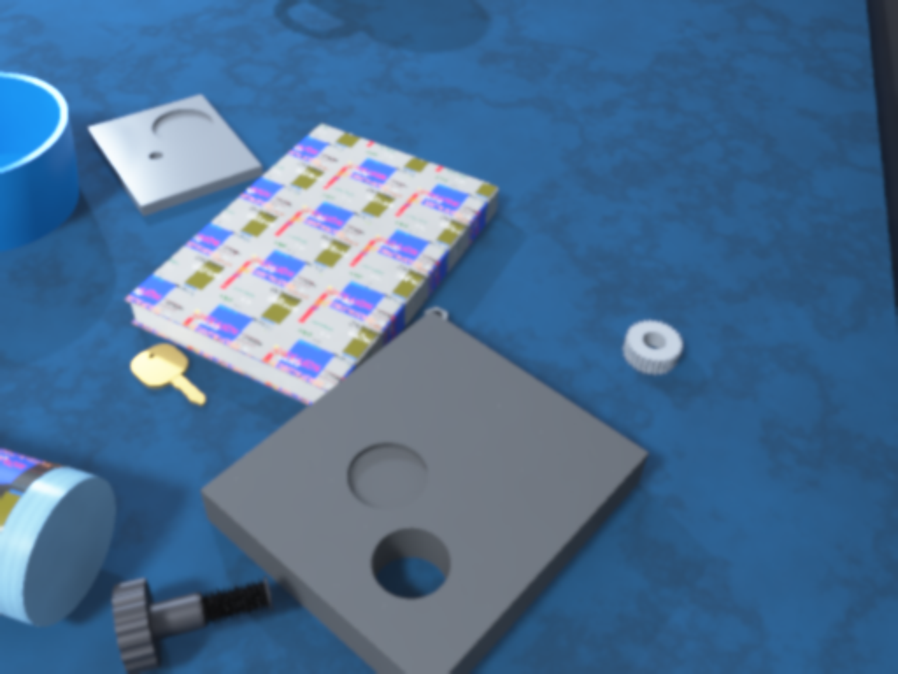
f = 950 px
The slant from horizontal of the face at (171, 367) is 1 degree.
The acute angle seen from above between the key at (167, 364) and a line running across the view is 43 degrees.
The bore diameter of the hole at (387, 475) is 39 mm.
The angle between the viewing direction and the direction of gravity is 43 degrees.
